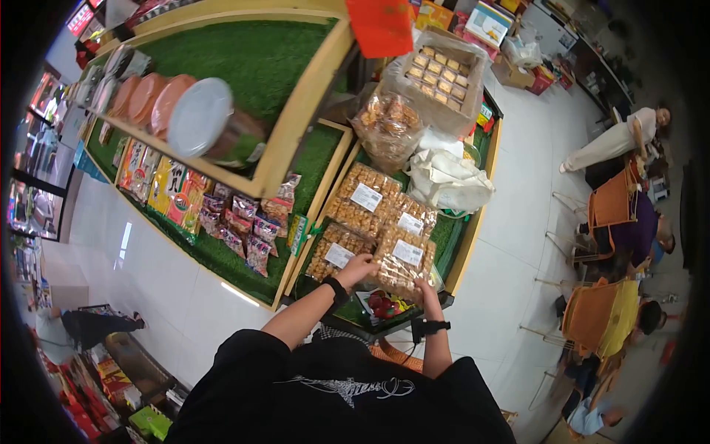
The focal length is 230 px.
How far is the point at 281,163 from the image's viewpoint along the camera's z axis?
31.4 cm

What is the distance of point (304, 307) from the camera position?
1.206 ft

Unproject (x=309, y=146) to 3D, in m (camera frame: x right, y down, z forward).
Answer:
(-0.135, -0.224, 0.683)

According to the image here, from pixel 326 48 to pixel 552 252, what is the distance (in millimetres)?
2181

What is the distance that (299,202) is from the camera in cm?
69.8

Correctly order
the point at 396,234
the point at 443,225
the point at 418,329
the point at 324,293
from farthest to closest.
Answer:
the point at 443,225
the point at 396,234
the point at 418,329
the point at 324,293

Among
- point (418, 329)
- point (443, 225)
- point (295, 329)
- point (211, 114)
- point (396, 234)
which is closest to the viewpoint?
point (211, 114)

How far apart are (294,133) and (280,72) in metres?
0.12

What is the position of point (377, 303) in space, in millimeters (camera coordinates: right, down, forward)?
(80, 280, 694)

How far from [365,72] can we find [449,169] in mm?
438

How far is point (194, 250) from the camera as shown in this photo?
0.68 meters

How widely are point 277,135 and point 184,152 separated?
12.8 cm

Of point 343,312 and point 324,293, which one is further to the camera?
point 343,312

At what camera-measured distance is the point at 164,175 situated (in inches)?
26.97

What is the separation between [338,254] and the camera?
713 millimetres

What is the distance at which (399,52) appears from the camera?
282mm

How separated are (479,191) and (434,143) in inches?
9.23

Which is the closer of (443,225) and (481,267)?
(443,225)

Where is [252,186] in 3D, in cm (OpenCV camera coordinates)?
(-13.3, -4.1, 27.9)

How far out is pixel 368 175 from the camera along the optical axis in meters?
0.69

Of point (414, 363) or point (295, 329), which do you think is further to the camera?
point (414, 363)

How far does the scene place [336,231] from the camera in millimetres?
732

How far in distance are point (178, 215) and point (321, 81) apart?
2.499 ft
